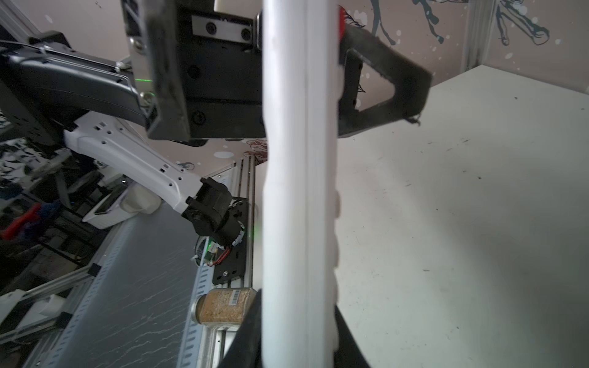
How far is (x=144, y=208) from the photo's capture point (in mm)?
689

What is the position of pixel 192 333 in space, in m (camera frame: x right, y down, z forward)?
(-0.181, 0.256, 0.368)

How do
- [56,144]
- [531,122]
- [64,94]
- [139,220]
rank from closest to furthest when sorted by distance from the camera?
[64,94] < [56,144] < [531,122] < [139,220]

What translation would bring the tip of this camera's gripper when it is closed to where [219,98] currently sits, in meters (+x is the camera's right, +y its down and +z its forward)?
(-0.044, -0.097, 0.032)

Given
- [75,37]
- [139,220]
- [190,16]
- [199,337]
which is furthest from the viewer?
[139,220]

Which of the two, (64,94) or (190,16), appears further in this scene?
(64,94)

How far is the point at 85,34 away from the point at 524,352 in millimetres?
922

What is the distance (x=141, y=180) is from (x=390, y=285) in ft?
1.39

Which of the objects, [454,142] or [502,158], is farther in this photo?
[454,142]

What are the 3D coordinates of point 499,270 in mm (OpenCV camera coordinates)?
(267, 109, 268)

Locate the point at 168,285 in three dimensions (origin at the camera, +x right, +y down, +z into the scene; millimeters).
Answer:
(-283, 221, 467)

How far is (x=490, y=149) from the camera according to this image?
1.274ft

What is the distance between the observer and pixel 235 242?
17.86 inches

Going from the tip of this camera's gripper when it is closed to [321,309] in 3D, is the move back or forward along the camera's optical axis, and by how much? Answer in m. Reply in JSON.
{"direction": "back", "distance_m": 0.041}

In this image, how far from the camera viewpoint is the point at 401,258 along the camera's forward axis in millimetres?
323

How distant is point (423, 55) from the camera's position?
0.60 metres

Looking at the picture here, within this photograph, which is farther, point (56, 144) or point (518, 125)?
point (518, 125)

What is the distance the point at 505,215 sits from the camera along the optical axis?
0.31 metres

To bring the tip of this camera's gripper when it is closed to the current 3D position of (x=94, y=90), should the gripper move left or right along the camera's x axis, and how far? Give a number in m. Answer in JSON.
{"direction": "left", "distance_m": 0.225}

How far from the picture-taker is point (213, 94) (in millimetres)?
125

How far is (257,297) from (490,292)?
0.32 metres

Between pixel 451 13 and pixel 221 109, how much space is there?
0.73m

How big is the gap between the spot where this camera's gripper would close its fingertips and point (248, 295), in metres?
0.27

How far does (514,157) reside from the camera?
35.9 cm

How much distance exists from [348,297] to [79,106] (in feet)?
1.42

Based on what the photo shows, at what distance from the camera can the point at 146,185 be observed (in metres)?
0.35

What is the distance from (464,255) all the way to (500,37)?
1.925ft
